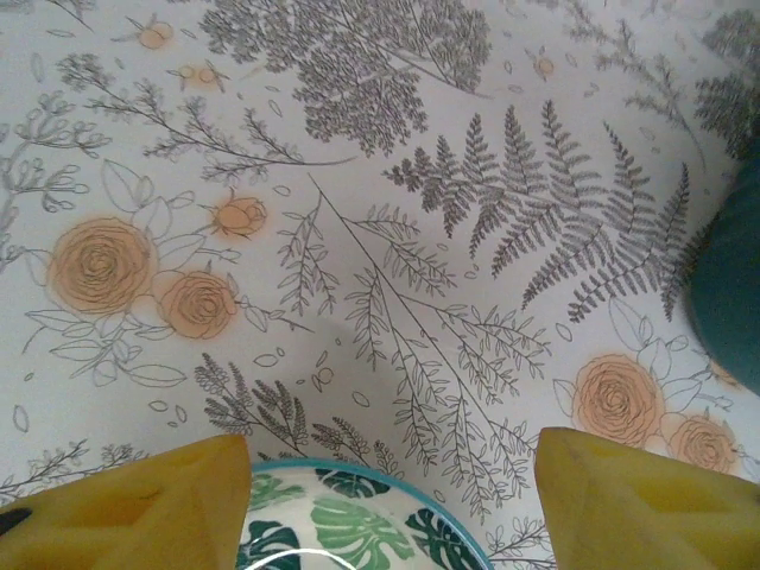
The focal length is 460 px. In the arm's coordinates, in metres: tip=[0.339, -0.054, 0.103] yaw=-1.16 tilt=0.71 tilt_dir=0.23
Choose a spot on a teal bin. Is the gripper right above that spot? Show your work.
Teal bin: at (727, 273)
Where the gripper would land: (356, 430)
Offset right in the picture ≈ 0.145 m
Offset up in the picture ≈ 0.058 m
Picture right, in the arm's axes = (cos(yaw), sin(yaw)) = (cos(-1.16), sin(-1.16)) = (0.399, -0.917)
Picture up, in the arm's axes = (-sin(yaw), cos(yaw)) = (0.917, 0.399)
Move = offset right * picture right + offset up * picture up = 0.145 * (0.399, -0.917) + 0.058 * (0.917, 0.399) = (0.111, -0.110) m
New position = tip + move = (0.339, -0.054) + (0.111, -0.110) = (0.450, -0.164) m
Distance to move = sqrt(0.111^2 + (-0.110)^2) = 0.156 m
Lined up (within 0.02 m)? 0.156 >= 0.02, so no
